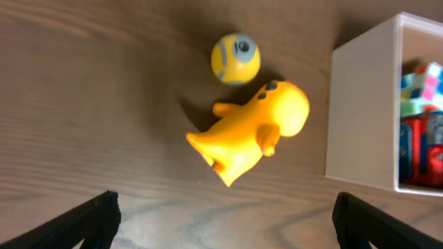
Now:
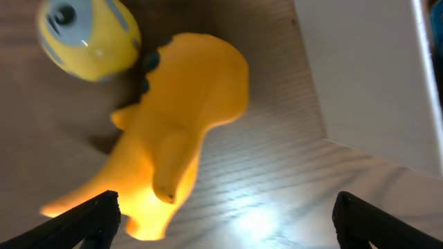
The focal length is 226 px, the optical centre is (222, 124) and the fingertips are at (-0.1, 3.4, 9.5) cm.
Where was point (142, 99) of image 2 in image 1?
[256, 101]
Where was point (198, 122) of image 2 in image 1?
[283, 127]
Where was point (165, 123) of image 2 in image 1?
[269, 119]
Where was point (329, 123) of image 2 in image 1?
[329, 165]
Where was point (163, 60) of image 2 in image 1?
[277, 88]
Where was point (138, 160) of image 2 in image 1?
[248, 131]
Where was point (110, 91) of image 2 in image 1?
[219, 91]
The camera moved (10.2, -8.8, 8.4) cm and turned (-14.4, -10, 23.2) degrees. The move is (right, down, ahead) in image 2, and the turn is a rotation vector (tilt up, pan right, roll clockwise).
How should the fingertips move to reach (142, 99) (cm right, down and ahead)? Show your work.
In image 1: (256, 101)
Lens distortion: small
Without the rotation = (256, 101) rotated by (14.4, 10, -23.2) degrees = (275, 18)
Disparity in x = 275 - 142 = 133 px
Pixels from centre = 275 - 222 = 53 px
Depth = (focal length · move right - pixels from centre · move ahead) / disparity = (226 · 10.2 - 53 · 8.4) / 133 = (2305.2 - 445.2) / 133 = 1860 / 133 = 14.0 cm
Right of the camera = (x - centre x) · depth / focal length = (142 - 222) · 14.0 / 226 = -5.0 cm
Down from the camera = (y - centre y) · depth / focal length = (99 - 124) · 14.0 / 226 = -1.5 cm
Offset = (right, down, depth) - fingertips = (-5.0, -1.5, 14.0) - (-0.1, 3.4, 9.5) = (-4.9, -4.9, 4.5) cm
Between the fingers? no
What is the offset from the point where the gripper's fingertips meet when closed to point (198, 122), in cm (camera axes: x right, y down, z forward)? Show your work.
In image 1: (283, 127)
Lens distortion: small
Without the rotation = (283, 127) rotated by (14.4, 10, -23.2) degrees = (314, 33)
Disparity in x = 314 - 198 = 116 px
Pixels from centre = 314 - 222 = 92 px
Depth = (focal length · move right - pixels from centre · move ahead) / disparity = (226 · 10.2 - 92 · 8.4) / 116 = (2305.2 - 772.8) / 116 = 1532.4 / 116 = 13.2 cm
Right of the camera = (x - centre x) · depth / focal length = (198 - 222) · 13.2 / 226 = -1.4 cm
Down from the camera = (y - centre y) · depth / focal length = (122 - 124) · 13.2 / 226 = -0.1 cm
Offset = (right, down, depth) - fingertips = (-1.4, -0.1, 13.2) - (-0.1, 3.4, 9.5) = (-1.3, -3.5, 3.7) cm
Between the fingers? no
